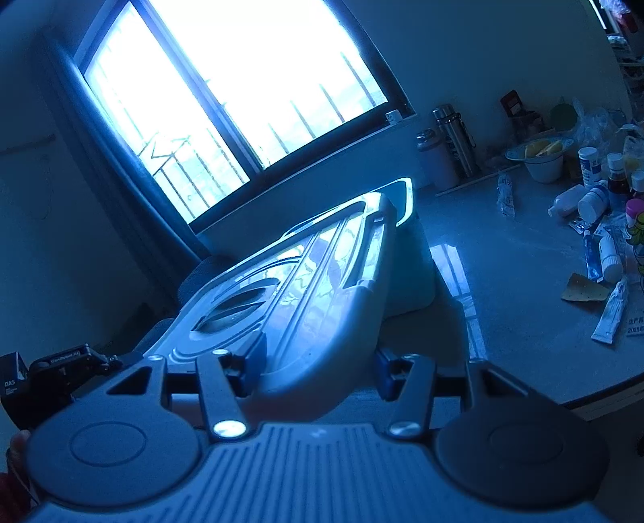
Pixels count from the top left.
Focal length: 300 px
**Question:** Pixel 67,320 vs pixel 463,345: how much deeper into the scene is the first? I need it in m.
**Answer:** 0.92

**Question:** Pixel 135,311 vs pixel 237,162: how much deeper into the scene is the first? I need it in m.
**Answer:** 0.32

**Question:** Pixel 75,189 vs pixel 426,121: how much deeper into the scene is the first? I need it in m.
**Answer:** 0.52

**Question:** Give the depth of pixel 159,130 relative to the camera. I need it in m.
**Answer:** 1.32

**Question:** Judging from the image, how far is pixel 135,311 from pixel 237,162? I need it in m.
**Answer:** 1.14

**Question:** What is the distance between pixel 426,121 and pixel 67,320, measured point to point? I need it in m.
**Answer:** 2.05

